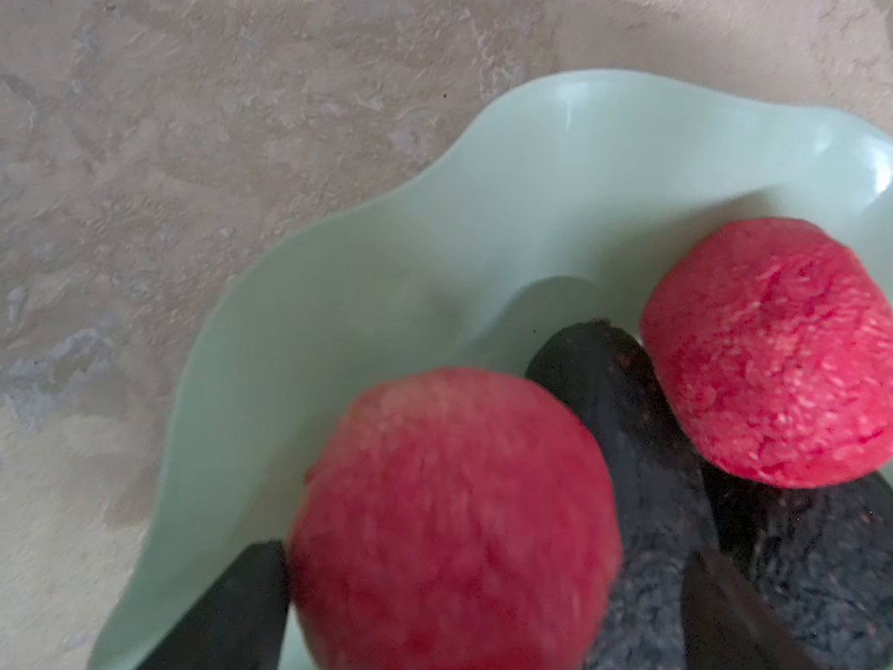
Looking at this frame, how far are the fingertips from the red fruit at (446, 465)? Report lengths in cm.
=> 2 cm.
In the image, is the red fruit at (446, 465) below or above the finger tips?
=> Above.
